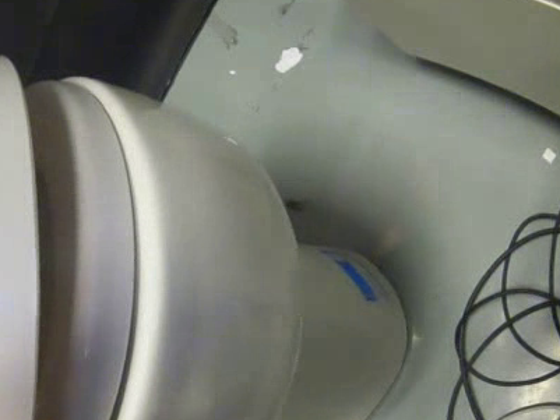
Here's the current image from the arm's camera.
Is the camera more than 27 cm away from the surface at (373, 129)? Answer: yes
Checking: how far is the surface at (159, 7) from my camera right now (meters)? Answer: That's 0.916 m.
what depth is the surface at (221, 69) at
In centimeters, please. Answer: The surface at (221, 69) sits about 88.7 cm away.
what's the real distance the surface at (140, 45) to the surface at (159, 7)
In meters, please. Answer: Roughly 0.114 m in a straight line.
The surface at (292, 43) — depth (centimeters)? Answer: Roughly 76.3 cm from the viewpoint.
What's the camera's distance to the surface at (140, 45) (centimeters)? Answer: About 94.1 cm.
